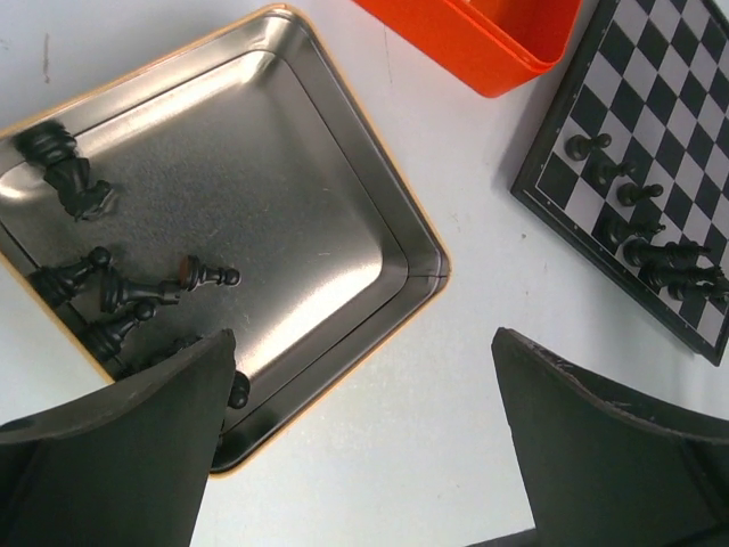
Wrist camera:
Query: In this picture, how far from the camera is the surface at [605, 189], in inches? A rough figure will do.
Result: about 15in
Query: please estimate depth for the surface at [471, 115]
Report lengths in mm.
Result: about 344mm
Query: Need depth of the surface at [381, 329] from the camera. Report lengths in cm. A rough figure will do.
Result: about 27cm
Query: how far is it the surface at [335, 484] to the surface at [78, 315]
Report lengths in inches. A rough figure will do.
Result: about 7in
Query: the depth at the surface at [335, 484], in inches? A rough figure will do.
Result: about 12in
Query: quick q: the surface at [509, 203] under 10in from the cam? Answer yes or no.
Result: no
